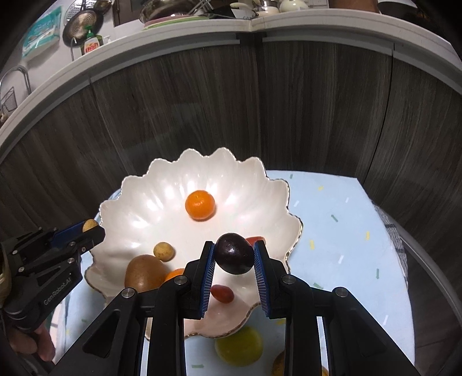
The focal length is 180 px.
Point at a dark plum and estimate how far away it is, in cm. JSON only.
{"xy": [234, 254], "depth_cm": 10.5}
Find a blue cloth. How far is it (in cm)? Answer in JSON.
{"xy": [340, 232], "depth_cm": 22.8}
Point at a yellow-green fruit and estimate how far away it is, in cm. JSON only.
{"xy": [238, 346], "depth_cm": 11.9}
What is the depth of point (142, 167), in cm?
43.7
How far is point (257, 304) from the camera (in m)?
0.134
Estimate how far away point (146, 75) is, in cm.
30.0
